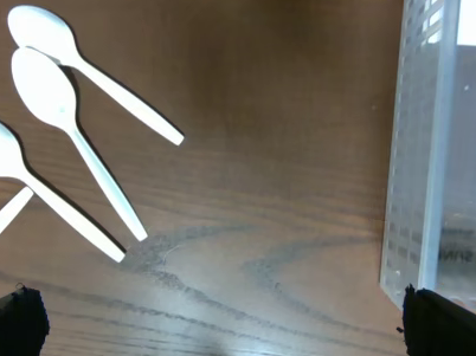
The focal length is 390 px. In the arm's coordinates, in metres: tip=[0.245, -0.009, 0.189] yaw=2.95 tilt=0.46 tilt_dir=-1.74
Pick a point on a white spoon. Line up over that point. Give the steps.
White spoon: at (44, 85)
Spot straight below the gripper: (221, 220)
Error right in the picture ≈ -0.135 m
Error up in the picture ≈ 0.100 m
Picture right, in the arm's axes = (cos(yaw), sin(yaw)) = (cos(2.95), sin(2.95)) = (-0.982, 0.190)
Picture up, in the arm's axes = (-sin(yaw), cos(yaw)) = (-0.190, -0.982)
Move = error right · picture right + error up · picture up = -0.135 · (-0.982, 0.190) + 0.100 · (-0.190, -0.982) = (0.114, -0.124) m
Goal = tip + move = (0.245, -0.009) + (0.114, -0.124) = (0.359, -0.133) m
Distance to move = √(0.114² + (-0.124)²) = 0.168 m
Lined up to begin with (within 0.02 m)? 0.168 ≥ 0.02, so no
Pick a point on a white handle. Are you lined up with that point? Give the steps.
White handle: at (110, 187)
Spot straight below the gripper: (221, 220)
Error right in the picture ≈ -0.086 m
Error up in the picture ≈ 0.024 m
Picture right, in the arm's axes = (cos(yaw), sin(yaw)) = (cos(2.95), sin(2.95)) = (-0.982, 0.190)
Picture up, in the arm's axes = (-sin(yaw), cos(yaw)) = (-0.190, -0.982)
Move = error right · picture right + error up · picture up = -0.086 · (-0.982, 0.190) + 0.024 · (-0.190, -0.982) = (0.080, -0.040) m
Goal = tip + move = (0.245, -0.009) + (0.080, -0.040) = (0.325, -0.049) m
Distance to move = √(0.080² + (-0.040)²) = 0.089 m
Lined up (within 0.02 m)? 0.089 ≥ 0.02, so no
